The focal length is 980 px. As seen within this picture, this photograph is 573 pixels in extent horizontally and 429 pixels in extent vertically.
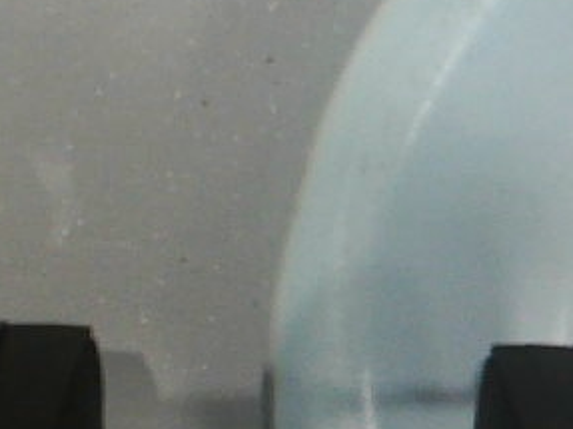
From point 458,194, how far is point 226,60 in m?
0.036

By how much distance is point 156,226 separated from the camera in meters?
0.134

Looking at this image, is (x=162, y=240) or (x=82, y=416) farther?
(x=162, y=240)

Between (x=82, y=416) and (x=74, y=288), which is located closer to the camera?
(x=82, y=416)

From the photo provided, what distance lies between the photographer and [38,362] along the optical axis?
105mm

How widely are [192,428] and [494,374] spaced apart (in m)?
0.050

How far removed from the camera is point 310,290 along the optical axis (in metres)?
0.136

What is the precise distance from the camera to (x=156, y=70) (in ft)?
0.423

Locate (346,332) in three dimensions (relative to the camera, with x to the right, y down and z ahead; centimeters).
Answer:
(0.8, 1.6, 13.8)

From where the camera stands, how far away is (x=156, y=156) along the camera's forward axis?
0.431 ft

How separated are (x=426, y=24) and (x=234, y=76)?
2.6cm

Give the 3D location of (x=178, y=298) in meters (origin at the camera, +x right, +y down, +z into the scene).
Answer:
(-0.015, 0.012, 0.136)

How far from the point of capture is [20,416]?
0.314 ft

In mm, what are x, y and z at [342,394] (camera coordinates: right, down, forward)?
(8, 25, 139)

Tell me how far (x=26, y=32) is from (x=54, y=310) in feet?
0.123

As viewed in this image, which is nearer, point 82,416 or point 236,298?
point 82,416

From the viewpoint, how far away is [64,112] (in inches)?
5.11

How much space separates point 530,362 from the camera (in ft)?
0.357

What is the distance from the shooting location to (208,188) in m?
0.133

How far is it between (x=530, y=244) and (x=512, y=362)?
1.22 inches
